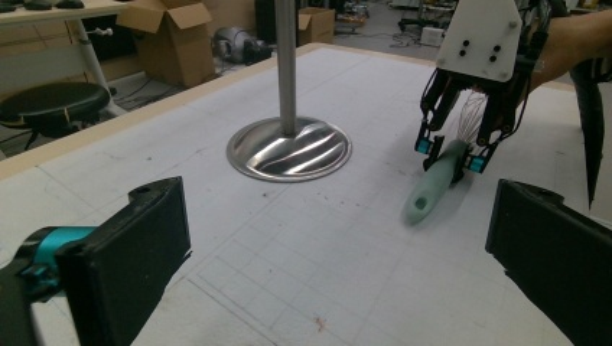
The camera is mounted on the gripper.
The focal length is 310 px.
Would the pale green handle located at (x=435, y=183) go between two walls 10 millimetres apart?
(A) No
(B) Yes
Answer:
(A)
